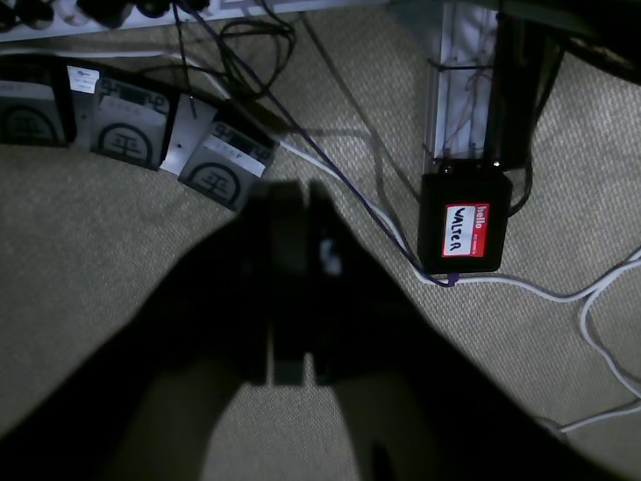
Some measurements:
In this image, is the name tag near (465, 232) narrower than 2 centimeters? Yes or no?
=> No
I'd like to know which is nearer the camera: the name tag near (465, 232) or the power strip near (62, 9).
=> The power strip
